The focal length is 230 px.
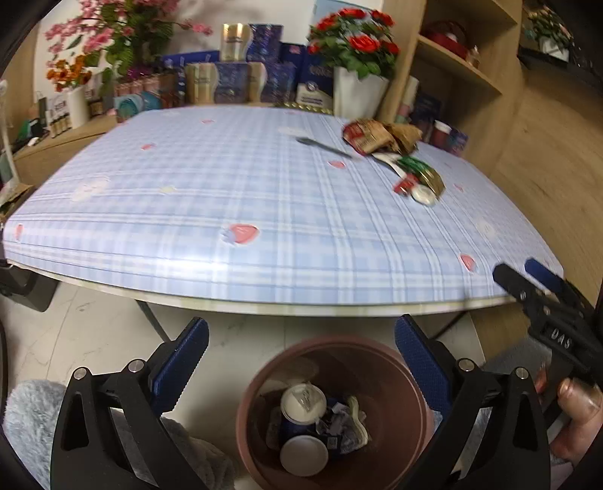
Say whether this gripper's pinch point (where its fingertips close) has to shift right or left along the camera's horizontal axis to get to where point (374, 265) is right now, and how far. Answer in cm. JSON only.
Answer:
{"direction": "right", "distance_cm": 6.6}

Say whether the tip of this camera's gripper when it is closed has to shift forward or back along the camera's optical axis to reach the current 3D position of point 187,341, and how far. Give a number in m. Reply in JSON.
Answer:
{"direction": "back", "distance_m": 0.047}

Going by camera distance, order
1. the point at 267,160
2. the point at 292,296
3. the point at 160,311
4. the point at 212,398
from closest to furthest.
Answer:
the point at 292,296, the point at 267,160, the point at 212,398, the point at 160,311

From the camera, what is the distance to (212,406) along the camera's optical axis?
18.15 inches

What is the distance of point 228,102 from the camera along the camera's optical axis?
68.5 cm

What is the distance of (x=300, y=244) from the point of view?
19.7 centimetres

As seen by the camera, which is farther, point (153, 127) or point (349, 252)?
point (153, 127)

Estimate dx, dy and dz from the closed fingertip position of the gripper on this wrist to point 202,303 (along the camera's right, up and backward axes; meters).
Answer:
(-0.078, -0.008, -0.042)

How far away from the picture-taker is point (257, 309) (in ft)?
0.591

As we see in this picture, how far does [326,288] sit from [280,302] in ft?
0.127

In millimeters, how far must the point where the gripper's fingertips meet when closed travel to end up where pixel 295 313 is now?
57

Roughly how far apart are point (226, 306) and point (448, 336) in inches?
33.41

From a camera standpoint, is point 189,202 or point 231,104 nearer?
point 189,202

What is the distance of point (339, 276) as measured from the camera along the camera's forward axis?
0.619 ft

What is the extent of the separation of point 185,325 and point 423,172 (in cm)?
69.4

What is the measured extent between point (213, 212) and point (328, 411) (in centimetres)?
42.2

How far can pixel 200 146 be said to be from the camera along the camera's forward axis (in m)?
0.315

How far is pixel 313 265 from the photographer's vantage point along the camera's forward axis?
18.8 centimetres

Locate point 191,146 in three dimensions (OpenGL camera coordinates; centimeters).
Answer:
(-17.2, 16.5, -31.3)

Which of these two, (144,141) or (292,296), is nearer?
(292,296)

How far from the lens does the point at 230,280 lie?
17.4 cm

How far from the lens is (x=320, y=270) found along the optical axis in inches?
7.39

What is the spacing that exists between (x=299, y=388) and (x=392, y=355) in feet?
0.726

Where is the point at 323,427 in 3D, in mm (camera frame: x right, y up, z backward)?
(44, -326, -336)

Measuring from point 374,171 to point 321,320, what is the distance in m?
0.495

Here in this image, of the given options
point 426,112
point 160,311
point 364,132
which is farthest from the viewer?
point 426,112

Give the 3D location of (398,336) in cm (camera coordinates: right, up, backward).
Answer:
(5.0, -4.3, -10.4)
